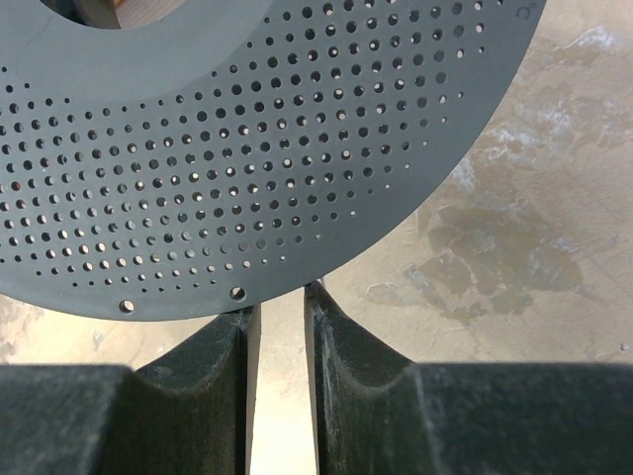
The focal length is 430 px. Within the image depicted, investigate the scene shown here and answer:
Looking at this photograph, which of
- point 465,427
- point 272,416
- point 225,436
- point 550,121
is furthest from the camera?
point 272,416

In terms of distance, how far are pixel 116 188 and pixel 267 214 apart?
0.038 meters

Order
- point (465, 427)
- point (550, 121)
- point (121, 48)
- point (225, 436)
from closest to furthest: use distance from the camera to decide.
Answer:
point (465, 427)
point (225, 436)
point (121, 48)
point (550, 121)

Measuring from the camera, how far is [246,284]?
110 mm

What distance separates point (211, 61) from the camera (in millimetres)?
96

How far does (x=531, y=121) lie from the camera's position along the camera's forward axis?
259 millimetres

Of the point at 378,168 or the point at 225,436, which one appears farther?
the point at 378,168

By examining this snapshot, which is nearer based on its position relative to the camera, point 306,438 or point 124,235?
point 124,235

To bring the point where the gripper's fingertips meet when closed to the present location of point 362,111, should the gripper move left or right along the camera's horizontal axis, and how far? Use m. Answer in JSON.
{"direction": "right", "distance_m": 0.023}

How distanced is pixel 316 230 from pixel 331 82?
3.5cm

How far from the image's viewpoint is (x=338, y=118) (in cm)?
10.1

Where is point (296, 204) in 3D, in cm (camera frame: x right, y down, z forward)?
(-0.5, -0.8, 10.6)

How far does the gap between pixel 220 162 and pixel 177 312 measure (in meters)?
0.041

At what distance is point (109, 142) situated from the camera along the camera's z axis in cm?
9.9

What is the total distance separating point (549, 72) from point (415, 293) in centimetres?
15.1

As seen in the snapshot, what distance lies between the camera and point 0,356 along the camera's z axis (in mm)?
453

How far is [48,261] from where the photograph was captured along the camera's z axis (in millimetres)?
106

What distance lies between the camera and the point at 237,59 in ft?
0.313

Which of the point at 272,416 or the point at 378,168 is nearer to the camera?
the point at 378,168

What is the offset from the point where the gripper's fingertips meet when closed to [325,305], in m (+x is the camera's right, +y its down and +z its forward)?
(0.015, 0.001, -0.032)

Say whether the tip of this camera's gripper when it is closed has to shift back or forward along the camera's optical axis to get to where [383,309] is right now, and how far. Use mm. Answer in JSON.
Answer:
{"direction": "forward", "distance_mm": 121}

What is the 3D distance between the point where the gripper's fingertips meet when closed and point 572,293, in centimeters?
16.4

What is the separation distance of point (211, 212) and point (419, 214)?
0.194 m

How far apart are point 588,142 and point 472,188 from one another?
0.063 m

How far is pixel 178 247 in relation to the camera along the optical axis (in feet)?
0.349

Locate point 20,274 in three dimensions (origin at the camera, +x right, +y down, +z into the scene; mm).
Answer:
(-78, 10, 106)

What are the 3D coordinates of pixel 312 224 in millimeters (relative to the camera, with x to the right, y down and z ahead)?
(-1, -3, 107)
